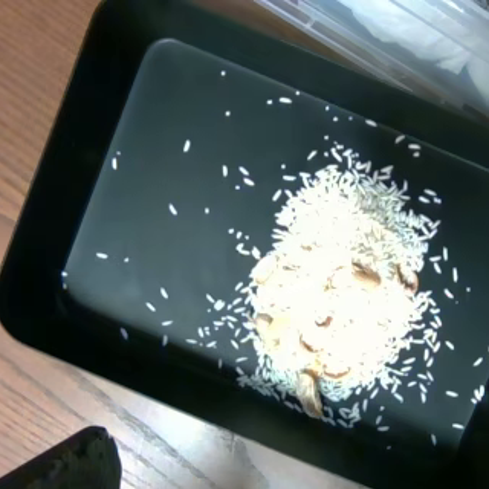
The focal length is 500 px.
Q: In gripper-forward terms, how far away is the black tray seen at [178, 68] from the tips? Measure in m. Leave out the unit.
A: 0.227
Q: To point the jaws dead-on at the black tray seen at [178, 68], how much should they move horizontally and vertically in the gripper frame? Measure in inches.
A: 3.1 left; 2.2 up
